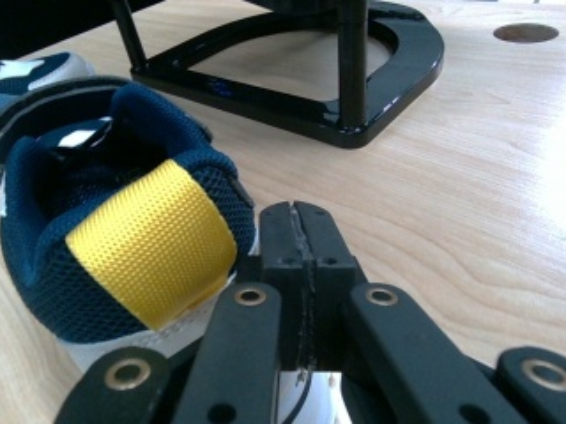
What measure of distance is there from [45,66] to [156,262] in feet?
1.02

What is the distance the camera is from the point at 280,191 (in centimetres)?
23.1

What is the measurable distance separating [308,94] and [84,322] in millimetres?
260

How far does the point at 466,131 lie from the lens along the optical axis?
0.25m

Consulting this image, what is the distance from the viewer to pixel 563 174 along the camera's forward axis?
21.4cm

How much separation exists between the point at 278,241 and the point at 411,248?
11.6 centimetres

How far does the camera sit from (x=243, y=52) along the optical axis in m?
0.41

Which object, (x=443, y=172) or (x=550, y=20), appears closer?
(x=443, y=172)

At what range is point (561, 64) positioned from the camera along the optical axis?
30.5 cm

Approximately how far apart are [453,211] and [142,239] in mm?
163

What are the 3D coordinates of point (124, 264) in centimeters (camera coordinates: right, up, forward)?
(-4.1, -1.4, 9.7)

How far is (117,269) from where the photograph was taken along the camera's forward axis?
0.316 feet

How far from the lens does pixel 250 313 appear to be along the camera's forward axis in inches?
2.65

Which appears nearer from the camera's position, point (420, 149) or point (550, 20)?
point (420, 149)

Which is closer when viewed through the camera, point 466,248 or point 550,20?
point 466,248

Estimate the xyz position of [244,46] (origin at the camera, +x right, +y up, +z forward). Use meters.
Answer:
(-0.042, 0.181, 0.418)

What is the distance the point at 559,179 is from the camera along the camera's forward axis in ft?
0.69

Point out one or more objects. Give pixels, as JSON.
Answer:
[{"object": "black shoe rack", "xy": [328, 98]}]
